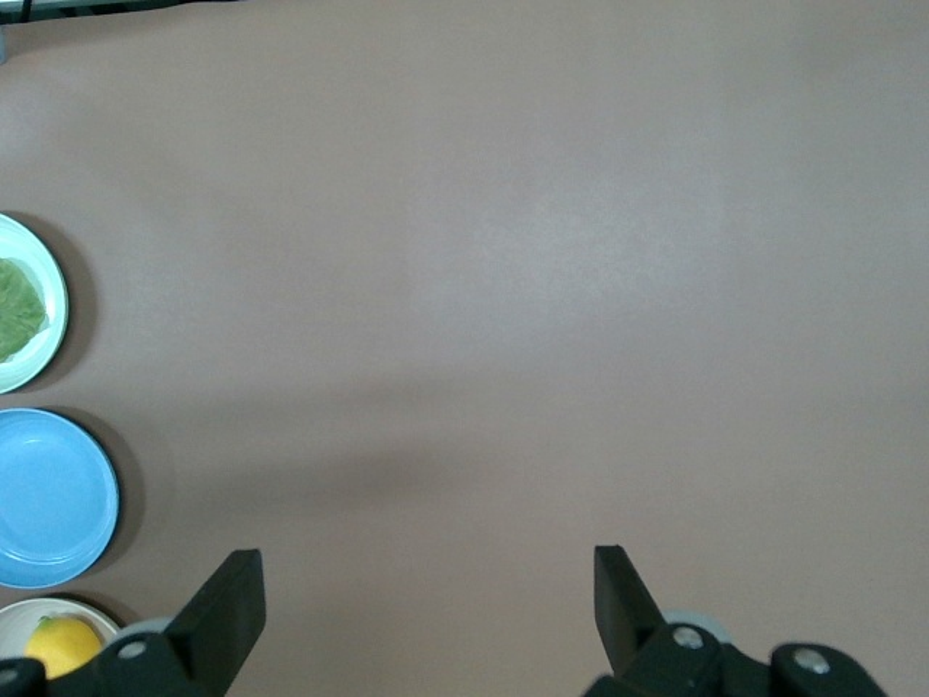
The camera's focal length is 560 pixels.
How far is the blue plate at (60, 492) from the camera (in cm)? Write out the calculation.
True size ~ 18.4 cm
Edge pixels: (59, 416), (59, 583)
Size in the image = 583 - 416 = 167 px
Distance = focal length * true size / size in the image = 560 * 18.4 / 167 = 61.7 cm
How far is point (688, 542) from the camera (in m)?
0.612
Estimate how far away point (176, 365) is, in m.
0.618
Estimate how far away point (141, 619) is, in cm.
63.5
